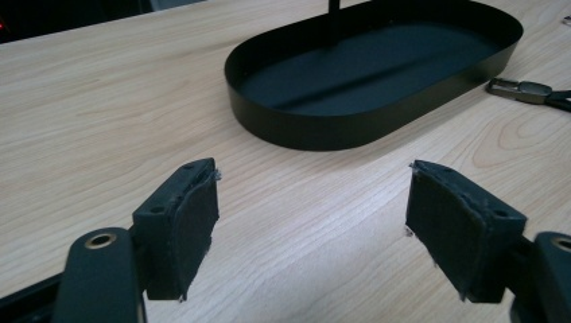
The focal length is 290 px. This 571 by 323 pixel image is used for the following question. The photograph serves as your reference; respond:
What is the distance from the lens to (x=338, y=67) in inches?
11.18

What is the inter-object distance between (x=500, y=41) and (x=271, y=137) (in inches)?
10.64

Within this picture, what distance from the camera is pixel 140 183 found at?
19.1 centimetres

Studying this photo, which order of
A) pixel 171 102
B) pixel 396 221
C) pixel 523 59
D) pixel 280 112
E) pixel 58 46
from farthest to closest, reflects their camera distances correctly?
pixel 58 46, pixel 523 59, pixel 171 102, pixel 280 112, pixel 396 221

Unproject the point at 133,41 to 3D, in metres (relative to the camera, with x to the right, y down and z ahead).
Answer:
(-0.186, -0.148, 0.355)

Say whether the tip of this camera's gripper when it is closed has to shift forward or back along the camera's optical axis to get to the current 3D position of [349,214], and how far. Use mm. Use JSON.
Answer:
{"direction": "forward", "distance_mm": 55}

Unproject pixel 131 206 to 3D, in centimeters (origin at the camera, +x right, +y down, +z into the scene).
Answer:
(-9.5, 2.7, 17.9)

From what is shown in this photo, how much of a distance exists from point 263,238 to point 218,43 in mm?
264

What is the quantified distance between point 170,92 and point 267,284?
8.00 inches

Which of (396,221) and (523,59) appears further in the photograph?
(523,59)

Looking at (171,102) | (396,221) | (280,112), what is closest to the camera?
(396,221)

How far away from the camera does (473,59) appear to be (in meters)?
0.287

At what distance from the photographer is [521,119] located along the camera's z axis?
0.223 m

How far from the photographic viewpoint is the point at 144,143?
0.220 metres

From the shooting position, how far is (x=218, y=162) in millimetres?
202

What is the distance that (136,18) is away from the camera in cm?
41.2

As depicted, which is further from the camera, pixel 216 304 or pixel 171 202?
pixel 216 304

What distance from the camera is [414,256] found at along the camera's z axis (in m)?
0.149

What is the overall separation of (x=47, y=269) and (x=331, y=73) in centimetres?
25.3

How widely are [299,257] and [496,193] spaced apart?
12.6 centimetres

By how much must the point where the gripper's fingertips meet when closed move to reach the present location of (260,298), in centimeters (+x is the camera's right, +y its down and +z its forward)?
(-2.1, 5.7, 2.4)

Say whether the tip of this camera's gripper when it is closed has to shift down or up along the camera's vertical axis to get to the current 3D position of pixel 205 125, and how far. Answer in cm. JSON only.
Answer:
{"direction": "up", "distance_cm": 3.6}

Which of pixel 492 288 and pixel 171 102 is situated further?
pixel 171 102

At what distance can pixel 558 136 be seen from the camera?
20.7cm

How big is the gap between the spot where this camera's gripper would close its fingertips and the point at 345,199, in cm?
6.9

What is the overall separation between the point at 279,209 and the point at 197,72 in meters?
0.190

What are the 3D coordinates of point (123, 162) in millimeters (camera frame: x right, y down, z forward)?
(-115, 0, 206)
